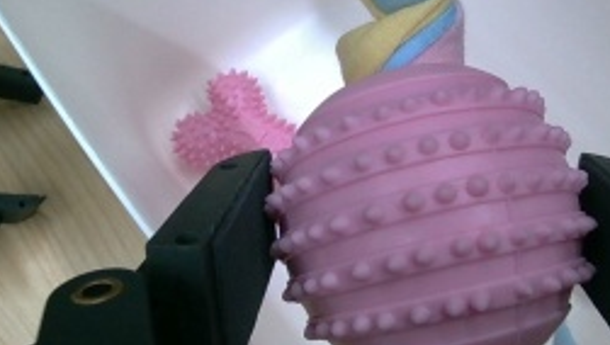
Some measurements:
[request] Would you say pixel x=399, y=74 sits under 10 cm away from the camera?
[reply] Yep.
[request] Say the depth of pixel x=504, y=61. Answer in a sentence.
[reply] Along the camera's viewing axis, pixel x=504, y=61 is 26.4 cm out.
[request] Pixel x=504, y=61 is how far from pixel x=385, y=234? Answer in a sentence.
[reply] Measured in 3D, the distance from pixel x=385, y=234 to pixel x=504, y=61 is 21.9 cm.
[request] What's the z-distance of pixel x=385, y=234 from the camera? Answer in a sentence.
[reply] The camera is separated from pixel x=385, y=234 by 7.6 cm.
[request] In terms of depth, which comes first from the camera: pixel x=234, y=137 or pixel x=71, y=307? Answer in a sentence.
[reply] Comparing how far pixel x=234, y=137 and pixel x=71, y=307 are from the camera, the nearer is pixel x=71, y=307.
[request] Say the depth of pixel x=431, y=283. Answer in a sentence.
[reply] Pixel x=431, y=283 sits 7.4 cm from the camera.
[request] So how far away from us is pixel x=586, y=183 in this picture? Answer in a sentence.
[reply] Pixel x=586, y=183 lies at roughly 8.7 cm from the camera.
